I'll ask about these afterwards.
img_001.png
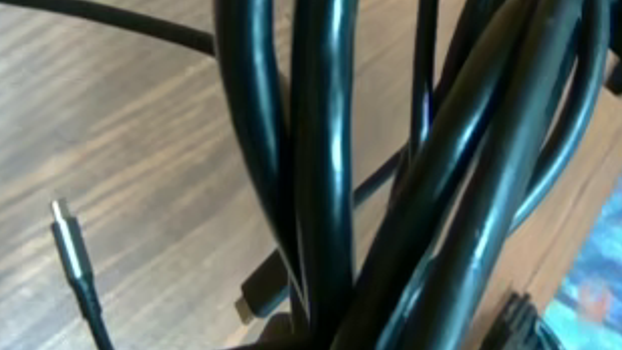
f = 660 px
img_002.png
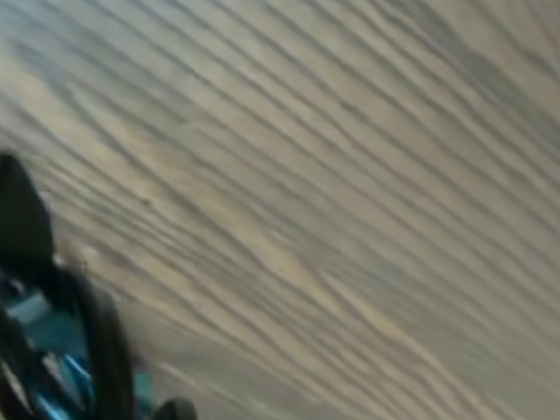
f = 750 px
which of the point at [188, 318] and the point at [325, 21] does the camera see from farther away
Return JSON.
{"answer": "point at [188, 318]"}

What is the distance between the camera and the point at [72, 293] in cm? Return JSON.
{"answer_cm": 25.4}

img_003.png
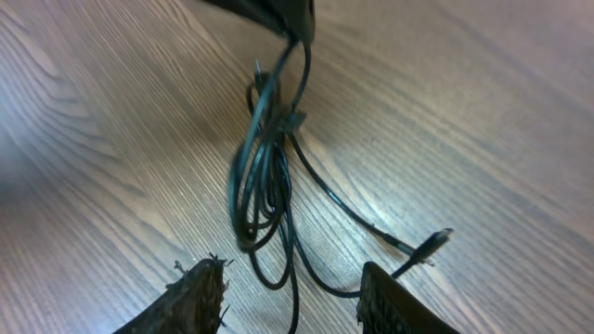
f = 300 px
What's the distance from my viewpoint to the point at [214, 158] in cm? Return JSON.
{"answer_cm": 30.3}

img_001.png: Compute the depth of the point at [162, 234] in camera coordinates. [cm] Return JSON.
{"answer_cm": 41.3}

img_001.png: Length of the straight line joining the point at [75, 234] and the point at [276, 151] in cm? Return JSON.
{"answer_cm": 32.0}

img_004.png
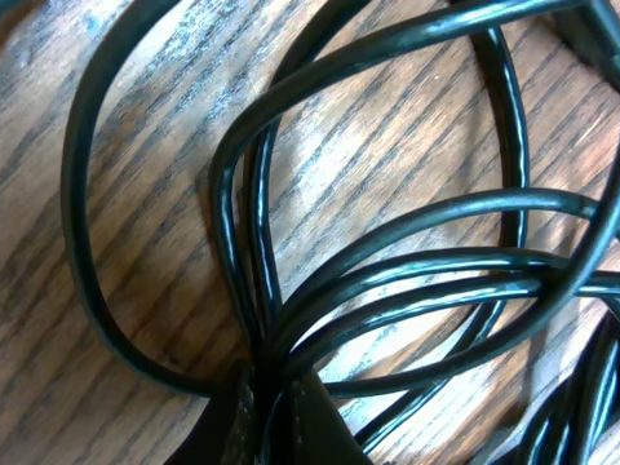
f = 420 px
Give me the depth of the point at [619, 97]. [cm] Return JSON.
{"answer_cm": 11.8}

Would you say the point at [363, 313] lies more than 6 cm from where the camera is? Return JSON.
{"answer": true}

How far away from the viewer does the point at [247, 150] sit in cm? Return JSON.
{"answer_cm": 9.1}

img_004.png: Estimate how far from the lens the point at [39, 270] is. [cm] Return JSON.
{"answer_cm": 8.4}

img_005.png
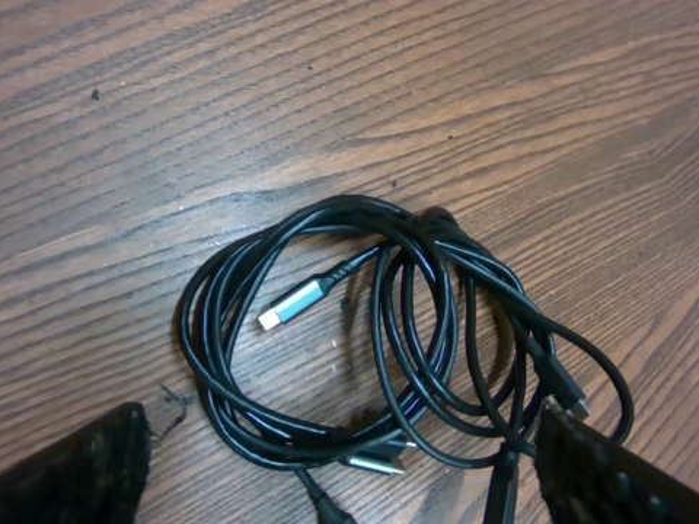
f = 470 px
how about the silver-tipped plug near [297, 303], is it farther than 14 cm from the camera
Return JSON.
{"answer": true}

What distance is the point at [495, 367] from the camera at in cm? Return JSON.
{"answer_cm": 23.9}

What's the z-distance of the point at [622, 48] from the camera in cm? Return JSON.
{"answer_cm": 31.8}

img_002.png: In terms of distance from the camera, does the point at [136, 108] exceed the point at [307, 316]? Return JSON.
{"answer": false}

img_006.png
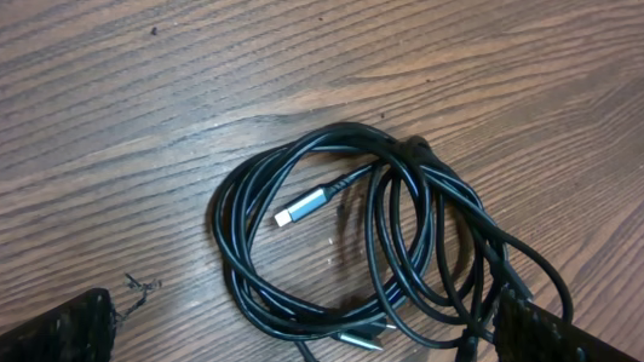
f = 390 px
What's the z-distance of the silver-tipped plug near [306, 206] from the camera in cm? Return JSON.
{"answer_cm": 19.8}

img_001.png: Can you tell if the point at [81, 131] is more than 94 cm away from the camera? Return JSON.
{"answer": false}

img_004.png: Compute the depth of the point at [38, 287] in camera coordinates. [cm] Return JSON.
{"answer_cm": 8.5}

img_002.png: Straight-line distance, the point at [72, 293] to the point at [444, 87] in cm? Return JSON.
{"answer_cm": 15.5}

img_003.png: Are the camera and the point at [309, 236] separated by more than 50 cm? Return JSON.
{"answer": false}

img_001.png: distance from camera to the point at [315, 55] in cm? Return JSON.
{"answer_cm": 7.6}

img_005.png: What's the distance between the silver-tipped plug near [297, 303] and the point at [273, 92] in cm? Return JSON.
{"answer_cm": 10.3}

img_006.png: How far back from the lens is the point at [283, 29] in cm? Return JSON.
{"answer_cm": 22.8}

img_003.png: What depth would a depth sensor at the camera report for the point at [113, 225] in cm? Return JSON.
{"answer_cm": 29.1}

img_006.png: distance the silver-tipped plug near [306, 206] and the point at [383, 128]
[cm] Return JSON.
{"answer_cm": 7.8}

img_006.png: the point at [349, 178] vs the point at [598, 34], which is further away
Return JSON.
{"answer": "point at [598, 34]"}

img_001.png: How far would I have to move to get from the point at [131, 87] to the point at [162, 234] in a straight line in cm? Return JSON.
{"answer_cm": 9.2}

